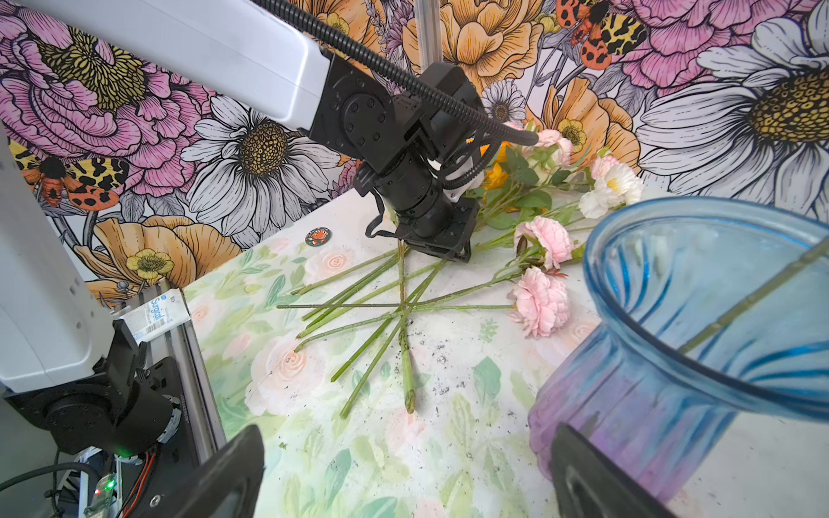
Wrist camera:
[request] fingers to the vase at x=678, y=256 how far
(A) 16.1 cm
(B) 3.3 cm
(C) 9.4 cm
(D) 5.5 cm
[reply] A
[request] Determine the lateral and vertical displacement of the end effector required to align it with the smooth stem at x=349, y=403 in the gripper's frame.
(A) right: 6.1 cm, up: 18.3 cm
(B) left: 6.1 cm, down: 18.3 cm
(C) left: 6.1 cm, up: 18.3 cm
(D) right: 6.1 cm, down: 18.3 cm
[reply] B
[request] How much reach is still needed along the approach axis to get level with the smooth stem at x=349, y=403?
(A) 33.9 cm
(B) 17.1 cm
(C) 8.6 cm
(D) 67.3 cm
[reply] B
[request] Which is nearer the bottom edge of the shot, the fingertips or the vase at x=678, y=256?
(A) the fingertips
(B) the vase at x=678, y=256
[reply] A
